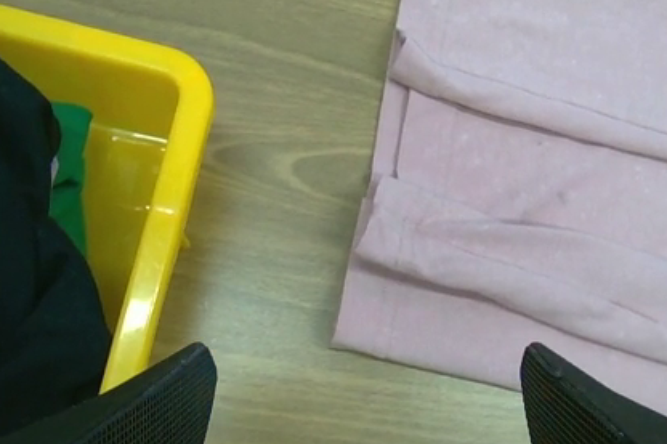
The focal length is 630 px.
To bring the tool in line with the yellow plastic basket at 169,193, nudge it left.
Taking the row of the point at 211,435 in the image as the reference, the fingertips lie above it.
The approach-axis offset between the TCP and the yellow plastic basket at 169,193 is 8 cm.
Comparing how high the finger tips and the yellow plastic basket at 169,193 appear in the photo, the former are lower.
